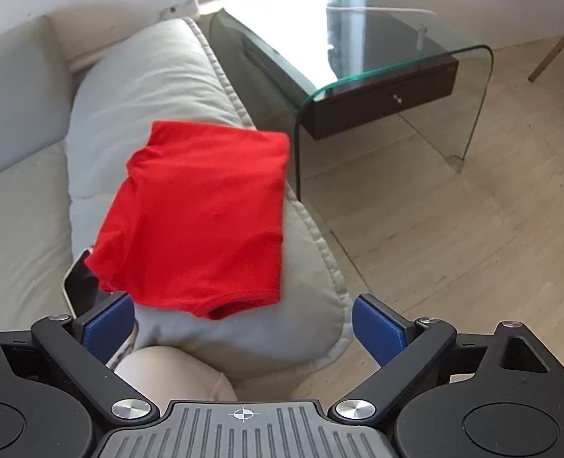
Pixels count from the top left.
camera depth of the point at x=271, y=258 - 38.5cm.
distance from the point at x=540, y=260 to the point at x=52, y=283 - 112.2cm.
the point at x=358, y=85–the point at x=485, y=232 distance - 55.0cm.
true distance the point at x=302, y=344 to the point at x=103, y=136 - 44.2cm.
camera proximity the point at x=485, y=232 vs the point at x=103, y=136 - The point at x=103, y=136.
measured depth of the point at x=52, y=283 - 48.1cm.
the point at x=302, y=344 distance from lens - 38.3cm.
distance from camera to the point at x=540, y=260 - 87.5cm.
